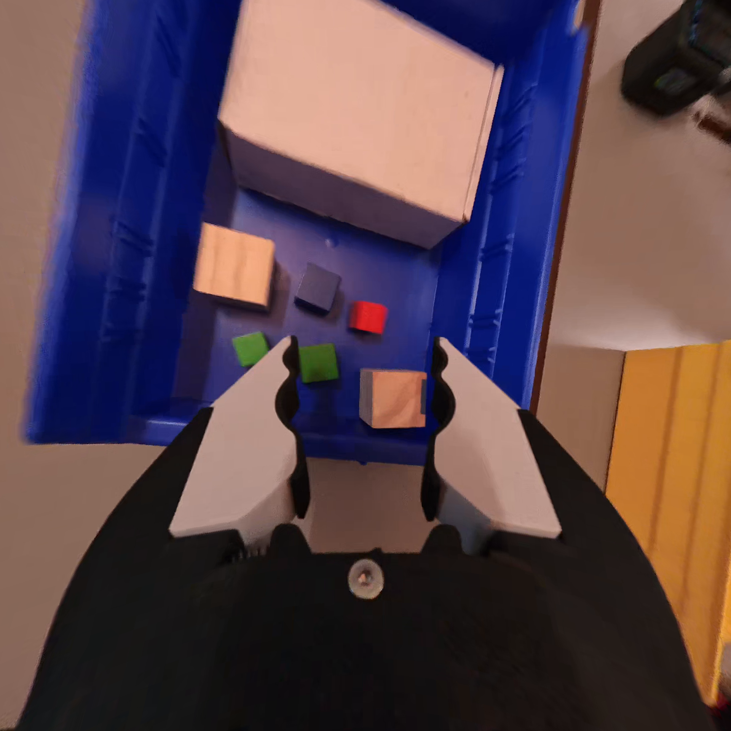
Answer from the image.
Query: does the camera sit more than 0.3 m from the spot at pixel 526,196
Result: no
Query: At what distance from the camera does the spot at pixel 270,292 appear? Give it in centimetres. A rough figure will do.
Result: roughly 21 cm
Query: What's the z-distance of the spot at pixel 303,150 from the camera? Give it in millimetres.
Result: roughly 174 mm
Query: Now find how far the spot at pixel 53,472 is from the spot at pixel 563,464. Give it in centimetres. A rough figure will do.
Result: roughly 28 cm
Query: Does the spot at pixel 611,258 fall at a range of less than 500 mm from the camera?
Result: yes
